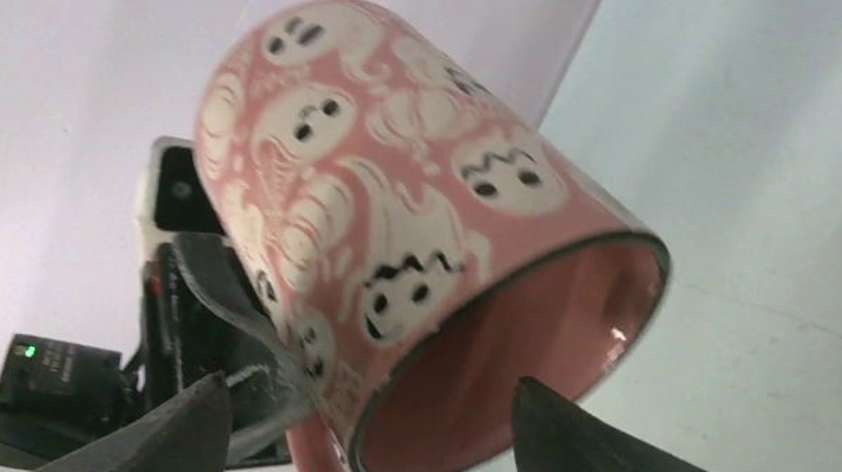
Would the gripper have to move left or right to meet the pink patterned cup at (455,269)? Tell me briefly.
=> In this image, the pink patterned cup at (455,269) sits on the gripper's right.
